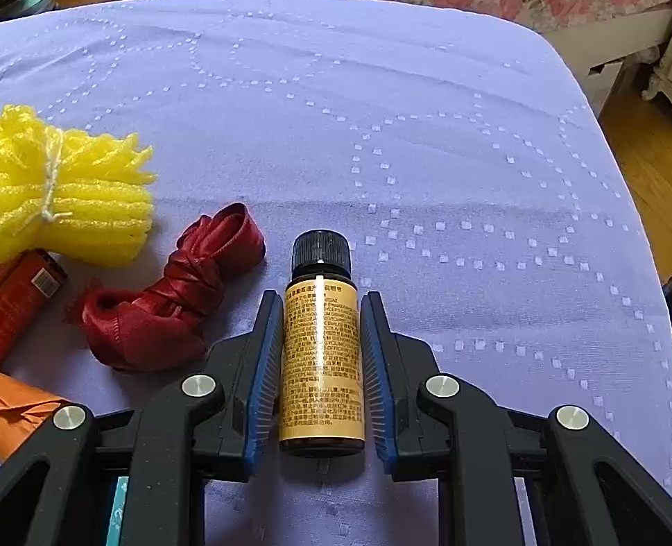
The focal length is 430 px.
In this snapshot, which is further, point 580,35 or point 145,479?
point 580,35

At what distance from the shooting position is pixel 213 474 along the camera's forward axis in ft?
0.229

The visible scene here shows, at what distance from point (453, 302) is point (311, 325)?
5.5 centimetres

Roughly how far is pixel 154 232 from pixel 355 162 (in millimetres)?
90

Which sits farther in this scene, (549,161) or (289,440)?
(549,161)

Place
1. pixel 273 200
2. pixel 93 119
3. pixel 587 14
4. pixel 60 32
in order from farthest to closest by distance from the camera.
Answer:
pixel 587 14
pixel 60 32
pixel 93 119
pixel 273 200

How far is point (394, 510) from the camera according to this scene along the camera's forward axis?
11.2cm

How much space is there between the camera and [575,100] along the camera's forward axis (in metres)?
0.212

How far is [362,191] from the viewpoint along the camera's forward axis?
17.2 cm

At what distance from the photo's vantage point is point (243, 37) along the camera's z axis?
0.235 m

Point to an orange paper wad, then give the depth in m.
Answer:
[10, 412], 0.104 m

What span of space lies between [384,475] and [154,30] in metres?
0.291

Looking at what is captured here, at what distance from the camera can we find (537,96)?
0.695ft

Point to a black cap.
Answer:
[322, 252]

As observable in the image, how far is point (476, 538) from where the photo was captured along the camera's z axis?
4.9cm

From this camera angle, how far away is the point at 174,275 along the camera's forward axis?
0.129 metres

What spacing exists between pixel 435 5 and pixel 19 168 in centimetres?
60.4

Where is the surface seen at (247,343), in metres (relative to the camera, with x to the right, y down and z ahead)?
(-0.020, 0.017, 0.098)

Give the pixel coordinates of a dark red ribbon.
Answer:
(177, 308)

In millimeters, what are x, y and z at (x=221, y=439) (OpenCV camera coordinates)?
(-20, 30, 71)

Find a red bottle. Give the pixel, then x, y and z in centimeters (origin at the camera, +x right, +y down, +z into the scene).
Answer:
[3, 315], at (-11.7, 2.1, 11.9)
